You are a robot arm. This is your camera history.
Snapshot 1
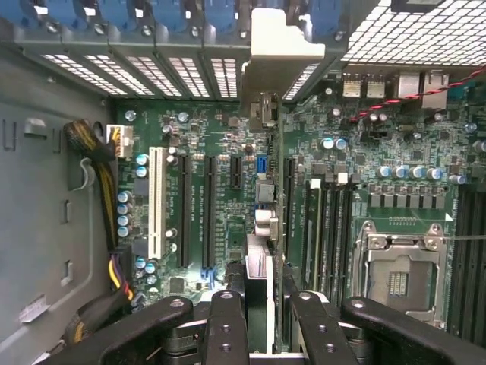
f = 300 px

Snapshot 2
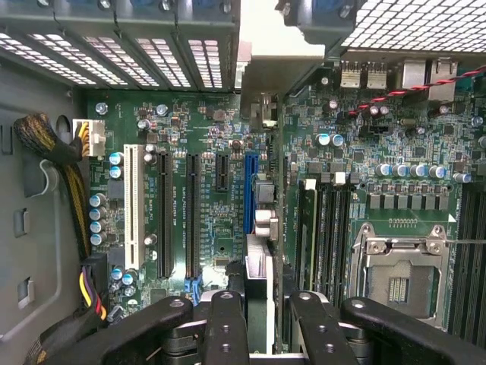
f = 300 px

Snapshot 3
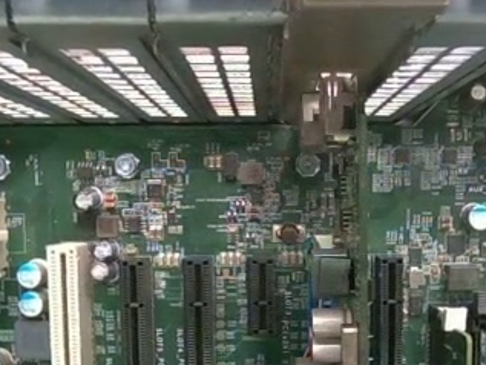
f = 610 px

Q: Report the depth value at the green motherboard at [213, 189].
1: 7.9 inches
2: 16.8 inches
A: 1
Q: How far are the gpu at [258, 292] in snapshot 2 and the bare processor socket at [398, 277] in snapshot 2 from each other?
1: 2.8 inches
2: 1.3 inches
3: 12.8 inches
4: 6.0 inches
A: 4
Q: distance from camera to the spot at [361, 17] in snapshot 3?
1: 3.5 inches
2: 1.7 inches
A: 1
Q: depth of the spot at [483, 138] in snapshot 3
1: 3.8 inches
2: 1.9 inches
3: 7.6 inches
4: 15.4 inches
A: 3
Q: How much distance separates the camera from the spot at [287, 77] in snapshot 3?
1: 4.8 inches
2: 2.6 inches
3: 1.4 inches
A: 1
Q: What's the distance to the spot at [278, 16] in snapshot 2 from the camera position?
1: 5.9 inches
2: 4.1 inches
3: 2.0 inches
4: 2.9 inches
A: 2
